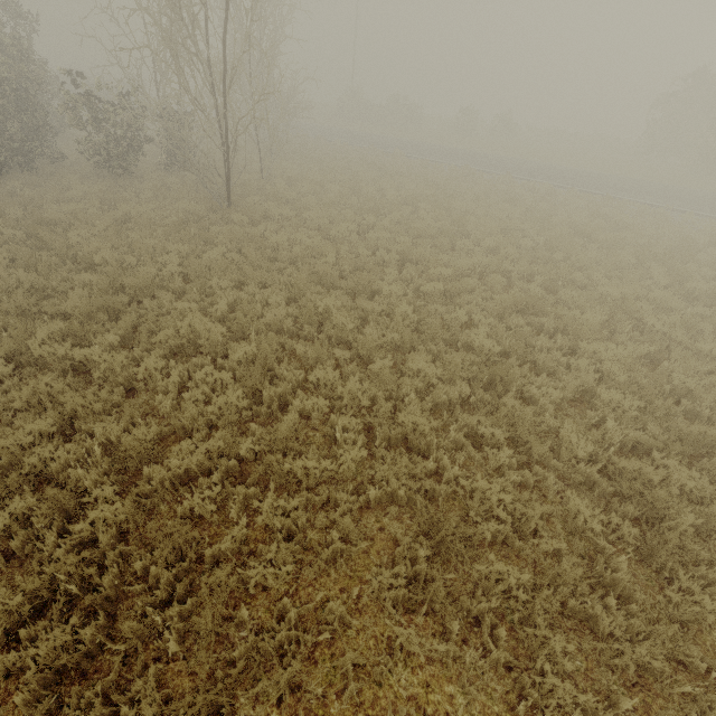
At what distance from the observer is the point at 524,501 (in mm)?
4828

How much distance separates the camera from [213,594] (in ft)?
12.8

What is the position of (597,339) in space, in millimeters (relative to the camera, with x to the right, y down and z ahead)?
(5551, -427, 8281)

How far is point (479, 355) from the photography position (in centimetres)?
740

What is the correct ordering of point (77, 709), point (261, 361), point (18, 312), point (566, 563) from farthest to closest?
point (18, 312)
point (261, 361)
point (566, 563)
point (77, 709)

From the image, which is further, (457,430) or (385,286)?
(385,286)

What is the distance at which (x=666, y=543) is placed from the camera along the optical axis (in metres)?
4.78

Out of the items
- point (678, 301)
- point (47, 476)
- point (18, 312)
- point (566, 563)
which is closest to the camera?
point (566, 563)

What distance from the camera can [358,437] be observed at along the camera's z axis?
548 cm

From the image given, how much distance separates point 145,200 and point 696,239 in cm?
2165

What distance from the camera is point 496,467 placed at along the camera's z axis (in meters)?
5.42

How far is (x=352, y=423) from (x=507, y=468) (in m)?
2.39

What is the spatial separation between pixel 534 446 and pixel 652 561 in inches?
71.2

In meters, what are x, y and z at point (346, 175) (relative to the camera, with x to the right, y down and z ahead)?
(-0.67, -10.48, 20.52)

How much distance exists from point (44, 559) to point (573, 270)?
13.6 m

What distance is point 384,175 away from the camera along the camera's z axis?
20469 mm

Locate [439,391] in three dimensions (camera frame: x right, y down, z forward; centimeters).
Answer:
(145, 59, 638)

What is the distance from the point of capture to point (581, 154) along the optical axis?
1236 inches

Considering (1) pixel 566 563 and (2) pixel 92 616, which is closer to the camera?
(2) pixel 92 616

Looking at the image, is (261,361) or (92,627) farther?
(261,361)
